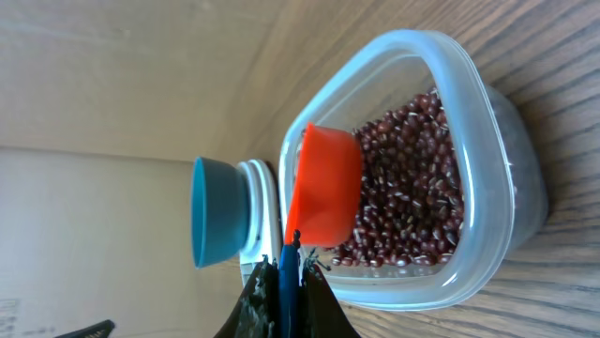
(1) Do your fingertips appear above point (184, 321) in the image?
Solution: Yes.
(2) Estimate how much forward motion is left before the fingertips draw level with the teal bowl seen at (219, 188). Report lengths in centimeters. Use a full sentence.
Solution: The along-axis distance from the fingertips to the teal bowl seen at (219, 188) works out to 28.5 cm.
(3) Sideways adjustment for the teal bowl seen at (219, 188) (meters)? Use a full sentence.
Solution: The lateral move that lines the hand up with the teal bowl seen at (219, 188) is 0.105 m left.
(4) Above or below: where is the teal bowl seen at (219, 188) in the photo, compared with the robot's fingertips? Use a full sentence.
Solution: The teal bowl seen at (219, 188) appears above the robot's fingertips in the photo.
